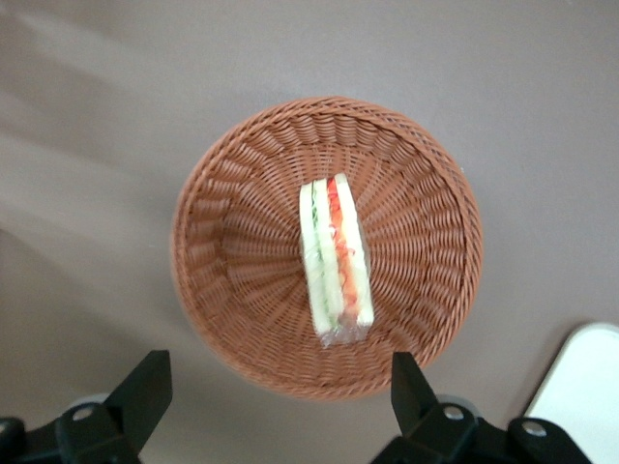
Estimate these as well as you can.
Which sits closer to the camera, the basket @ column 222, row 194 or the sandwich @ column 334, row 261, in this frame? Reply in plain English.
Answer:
Depth-wise, of the basket @ column 222, row 194 and the sandwich @ column 334, row 261, the nearer is the sandwich.
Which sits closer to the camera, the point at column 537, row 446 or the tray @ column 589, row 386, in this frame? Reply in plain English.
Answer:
Depth-wise, of the point at column 537, row 446 and the tray @ column 589, row 386, the nearer is the point at column 537, row 446.
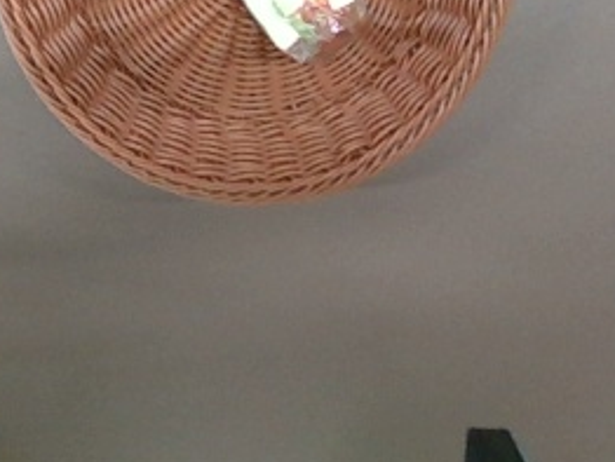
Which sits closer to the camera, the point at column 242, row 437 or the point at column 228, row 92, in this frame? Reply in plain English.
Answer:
Depth-wise, of the point at column 242, row 437 and the point at column 228, row 92, the nearer is the point at column 228, row 92.
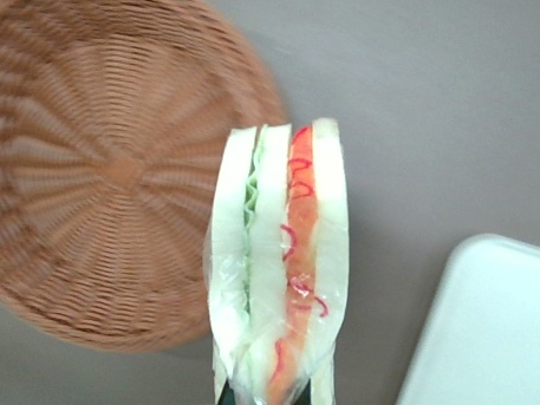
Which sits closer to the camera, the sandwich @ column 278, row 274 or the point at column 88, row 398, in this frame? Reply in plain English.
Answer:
Depth-wise, of the sandwich @ column 278, row 274 and the point at column 88, row 398, the nearer is the sandwich @ column 278, row 274.
